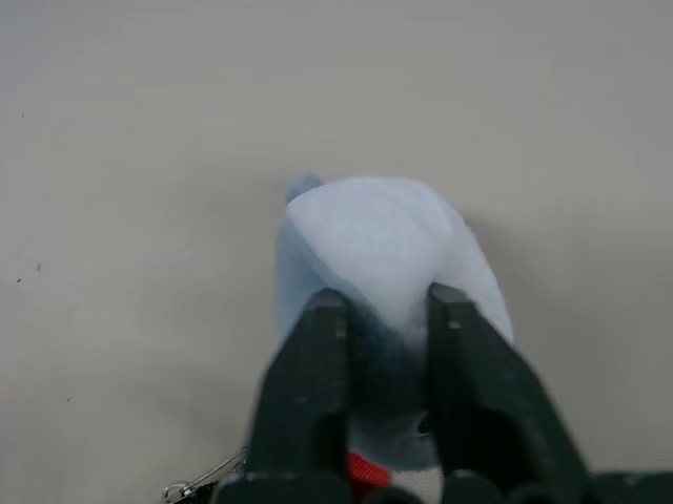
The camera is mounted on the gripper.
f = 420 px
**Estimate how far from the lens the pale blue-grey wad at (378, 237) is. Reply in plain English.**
8.9 cm.

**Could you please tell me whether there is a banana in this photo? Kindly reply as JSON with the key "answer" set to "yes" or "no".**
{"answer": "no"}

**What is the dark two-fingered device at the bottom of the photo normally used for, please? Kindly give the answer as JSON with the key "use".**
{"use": "gripping and picking up objects"}

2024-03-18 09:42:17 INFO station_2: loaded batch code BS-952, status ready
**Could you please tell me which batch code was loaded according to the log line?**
The batch code loaded was BS-952.

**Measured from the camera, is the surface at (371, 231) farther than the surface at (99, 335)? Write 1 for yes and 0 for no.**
0

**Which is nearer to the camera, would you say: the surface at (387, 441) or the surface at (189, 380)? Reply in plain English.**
Closer: the surface at (387, 441)

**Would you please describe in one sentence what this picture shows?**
A dark two-fingered gripper is positioned around a soft, white and pale blue-grey fabric item on a plain light surface, with a bit of red and a metal wire loop visible near the bottom.

